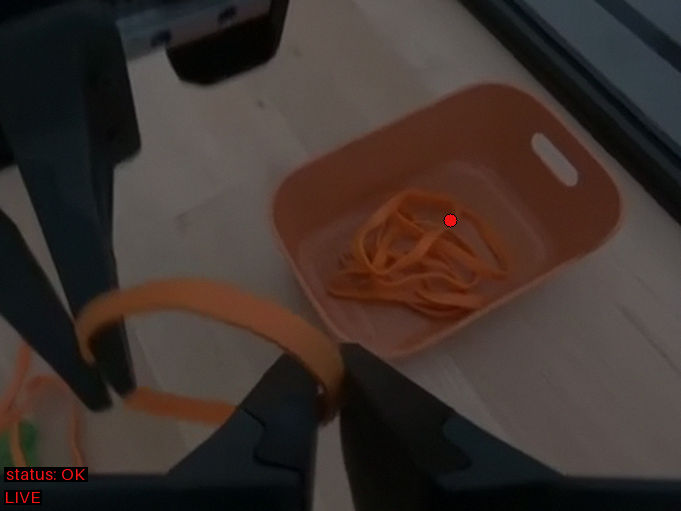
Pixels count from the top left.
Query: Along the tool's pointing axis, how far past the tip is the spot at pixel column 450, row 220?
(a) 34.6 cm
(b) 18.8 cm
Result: (b)
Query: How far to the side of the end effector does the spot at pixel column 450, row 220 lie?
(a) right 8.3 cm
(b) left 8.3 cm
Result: (a)
